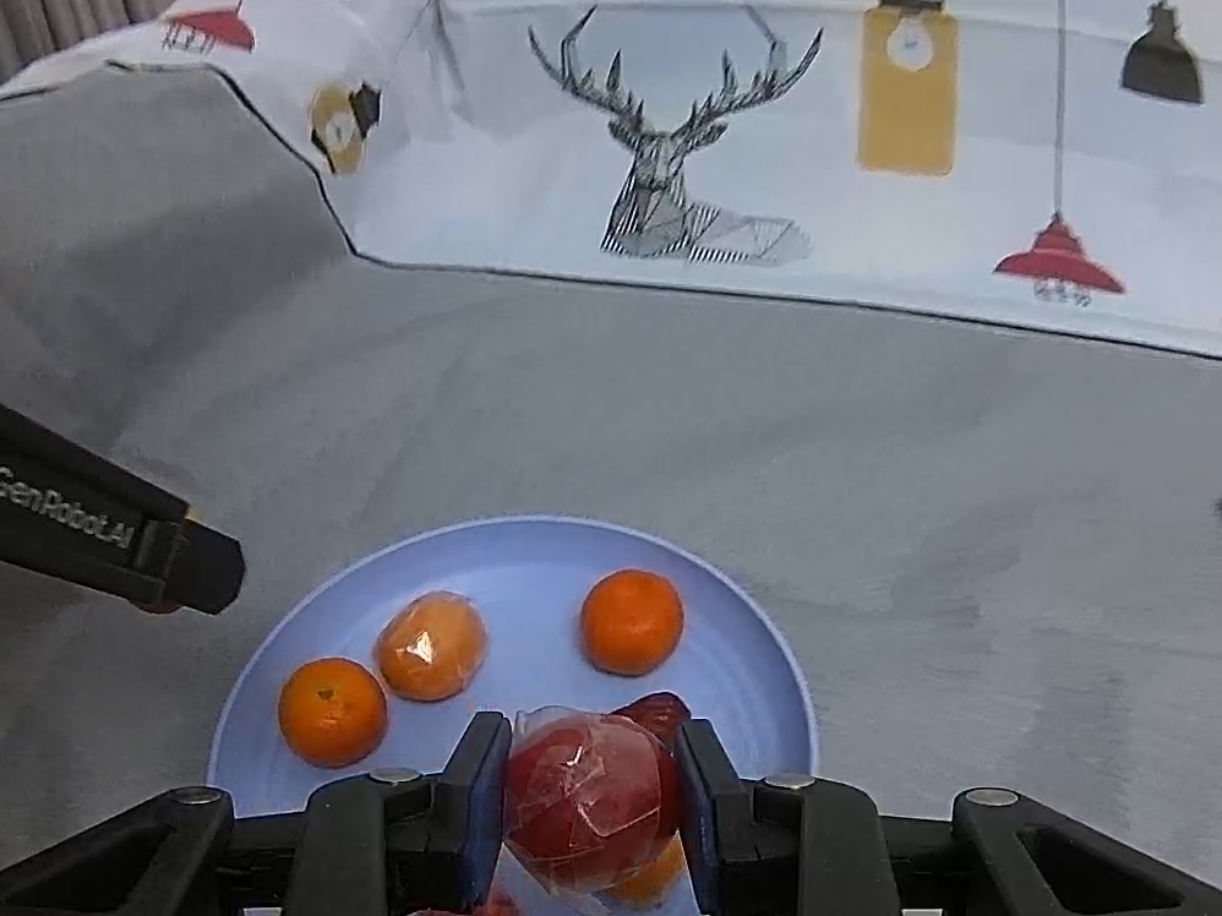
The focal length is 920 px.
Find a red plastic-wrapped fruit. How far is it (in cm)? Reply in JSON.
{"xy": [592, 789], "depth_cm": 12.2}
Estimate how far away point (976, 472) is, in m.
0.381
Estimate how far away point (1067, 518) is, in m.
0.355
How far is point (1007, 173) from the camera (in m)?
0.495
